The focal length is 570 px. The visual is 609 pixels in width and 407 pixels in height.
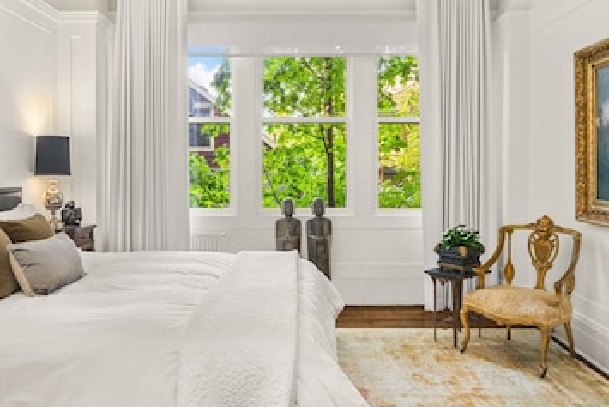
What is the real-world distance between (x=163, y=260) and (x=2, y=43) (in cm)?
192

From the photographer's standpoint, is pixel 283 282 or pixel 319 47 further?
pixel 319 47

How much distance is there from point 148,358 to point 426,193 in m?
3.33

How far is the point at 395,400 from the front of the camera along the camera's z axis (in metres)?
3.08

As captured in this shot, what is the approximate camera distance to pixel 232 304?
2.46 meters

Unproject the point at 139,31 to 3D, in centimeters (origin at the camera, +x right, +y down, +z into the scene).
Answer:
(-142, -148, 486)

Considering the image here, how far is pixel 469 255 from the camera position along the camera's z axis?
3.97 metres

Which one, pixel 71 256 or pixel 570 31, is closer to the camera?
pixel 71 256

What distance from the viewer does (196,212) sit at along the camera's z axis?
5.37 m

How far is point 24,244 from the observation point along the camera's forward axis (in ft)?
9.35

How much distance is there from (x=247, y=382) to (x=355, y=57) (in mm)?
3879

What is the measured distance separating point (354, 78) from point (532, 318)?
110 inches

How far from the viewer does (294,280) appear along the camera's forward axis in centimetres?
295

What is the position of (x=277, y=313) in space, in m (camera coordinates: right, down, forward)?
(-0.11, 0.45, 2.37)

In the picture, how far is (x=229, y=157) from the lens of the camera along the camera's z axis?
5398 mm

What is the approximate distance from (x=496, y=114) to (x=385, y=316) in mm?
1988

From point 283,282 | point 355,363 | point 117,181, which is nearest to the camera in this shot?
point 283,282

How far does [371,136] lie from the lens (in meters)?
5.36

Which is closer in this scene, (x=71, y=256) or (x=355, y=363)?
(x=71, y=256)

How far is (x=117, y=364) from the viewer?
2.08m

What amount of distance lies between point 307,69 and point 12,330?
3.78 m

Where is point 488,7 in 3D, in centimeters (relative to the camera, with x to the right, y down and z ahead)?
(159, -169, 481)

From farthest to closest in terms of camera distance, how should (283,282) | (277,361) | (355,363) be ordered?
(355,363), (283,282), (277,361)
